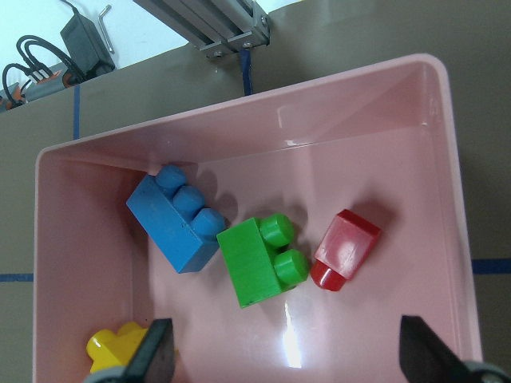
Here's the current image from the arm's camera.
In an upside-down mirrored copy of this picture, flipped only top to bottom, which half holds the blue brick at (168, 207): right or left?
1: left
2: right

1

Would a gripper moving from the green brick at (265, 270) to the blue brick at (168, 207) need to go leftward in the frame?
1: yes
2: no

1

